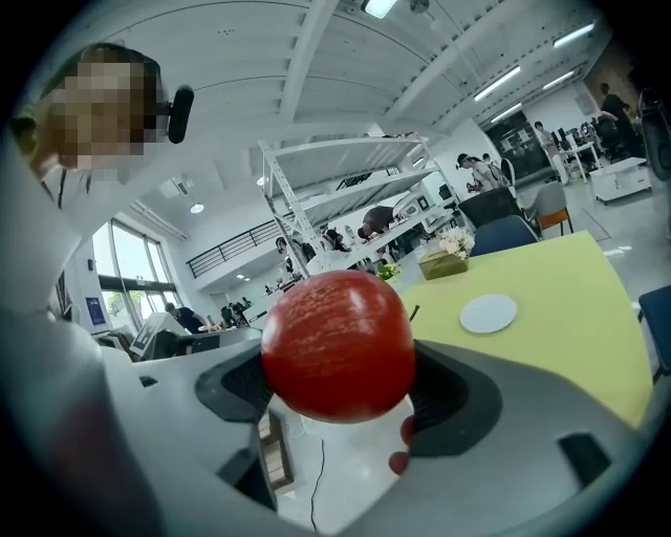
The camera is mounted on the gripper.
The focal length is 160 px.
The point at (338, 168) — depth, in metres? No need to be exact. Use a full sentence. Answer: Relative to the camera, the point at (338, 168) sits at a depth of 1.54 m.
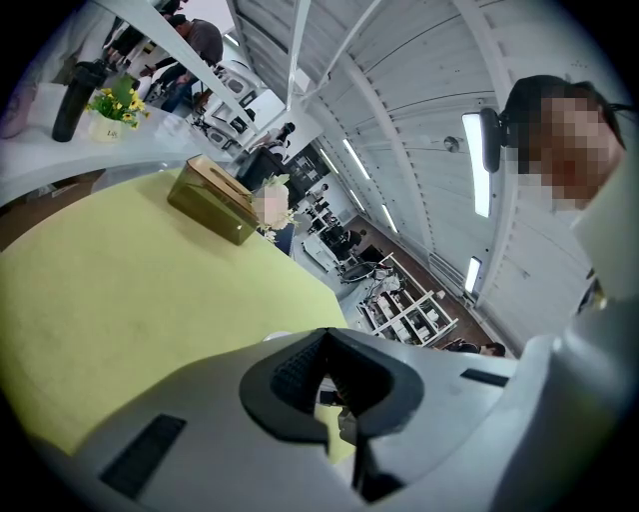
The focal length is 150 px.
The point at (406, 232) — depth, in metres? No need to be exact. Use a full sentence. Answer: Relative to the camera, the point at (406, 232) sits at a depth of 4.53 m.
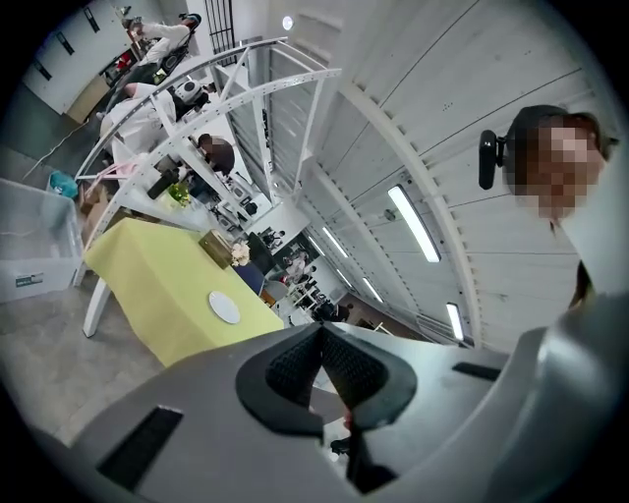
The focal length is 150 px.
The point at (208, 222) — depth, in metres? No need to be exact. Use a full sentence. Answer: Relative to the camera, the point at (208, 222) sits at a depth of 1.47 m.
